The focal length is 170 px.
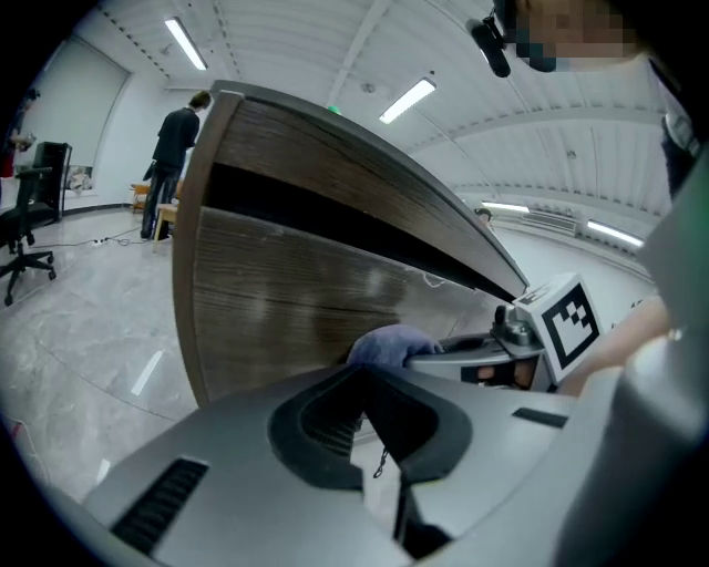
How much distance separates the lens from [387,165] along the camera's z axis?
121 millimetres

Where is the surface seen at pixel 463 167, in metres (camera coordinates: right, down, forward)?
(2.262, -2.467, 2.784)

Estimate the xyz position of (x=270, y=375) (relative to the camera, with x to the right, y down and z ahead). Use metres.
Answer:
(-0.096, 0.103, 0.162)

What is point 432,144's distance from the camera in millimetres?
2410

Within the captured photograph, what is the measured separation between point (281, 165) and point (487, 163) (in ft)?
12.964

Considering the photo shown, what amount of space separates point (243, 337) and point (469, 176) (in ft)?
15.196

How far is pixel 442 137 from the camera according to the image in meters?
2.191

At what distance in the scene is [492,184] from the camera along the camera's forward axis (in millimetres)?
2780

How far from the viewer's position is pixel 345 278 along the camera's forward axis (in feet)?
0.490

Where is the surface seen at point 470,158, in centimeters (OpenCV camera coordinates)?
(202.0, -223.2, 223.9)

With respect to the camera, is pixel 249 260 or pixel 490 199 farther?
pixel 490 199

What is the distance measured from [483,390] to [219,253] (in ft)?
0.566

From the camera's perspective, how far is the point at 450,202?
160 millimetres

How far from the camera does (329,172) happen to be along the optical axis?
10.8 cm

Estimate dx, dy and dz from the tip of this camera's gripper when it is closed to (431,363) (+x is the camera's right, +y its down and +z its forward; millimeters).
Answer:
(60, 20, 27)

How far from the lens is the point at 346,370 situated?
0.314 feet

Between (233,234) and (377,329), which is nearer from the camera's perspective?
(233,234)

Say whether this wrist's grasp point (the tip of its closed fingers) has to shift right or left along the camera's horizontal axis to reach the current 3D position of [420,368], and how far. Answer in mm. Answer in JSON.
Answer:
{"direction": "right", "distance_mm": 51}

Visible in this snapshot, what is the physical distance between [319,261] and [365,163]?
3.42 inches

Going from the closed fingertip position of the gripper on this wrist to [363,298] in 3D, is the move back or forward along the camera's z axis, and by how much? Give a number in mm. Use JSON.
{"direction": "forward", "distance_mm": 57}

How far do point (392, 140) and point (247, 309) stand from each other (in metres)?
4.261

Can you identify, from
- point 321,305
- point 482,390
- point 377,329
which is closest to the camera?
point 482,390

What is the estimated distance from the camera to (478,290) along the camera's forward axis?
26.9 cm

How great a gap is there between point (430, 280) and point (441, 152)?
391.7cm

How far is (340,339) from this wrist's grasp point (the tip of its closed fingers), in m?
0.073

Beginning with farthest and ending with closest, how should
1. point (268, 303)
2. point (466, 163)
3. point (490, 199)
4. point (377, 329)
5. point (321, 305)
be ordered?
point (490, 199), point (466, 163), point (377, 329), point (321, 305), point (268, 303)

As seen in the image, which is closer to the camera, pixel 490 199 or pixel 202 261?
pixel 202 261
